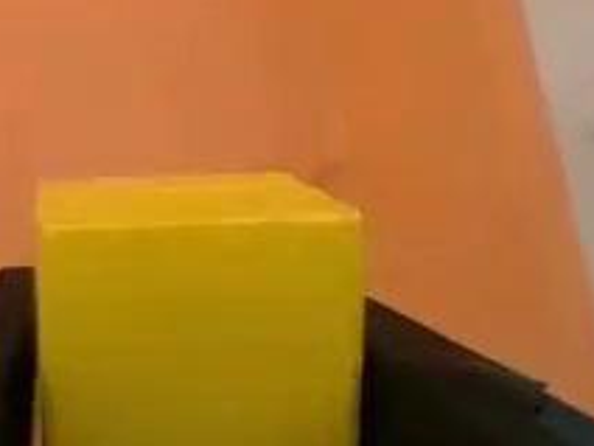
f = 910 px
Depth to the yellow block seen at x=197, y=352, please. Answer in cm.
8.5 centimeters
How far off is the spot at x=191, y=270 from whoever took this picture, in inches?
3.3 inches
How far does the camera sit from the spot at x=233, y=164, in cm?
18.3 centimeters
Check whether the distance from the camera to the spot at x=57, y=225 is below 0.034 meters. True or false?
false
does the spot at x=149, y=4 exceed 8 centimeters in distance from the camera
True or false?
true
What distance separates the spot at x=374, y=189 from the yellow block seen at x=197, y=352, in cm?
10.7 centimeters
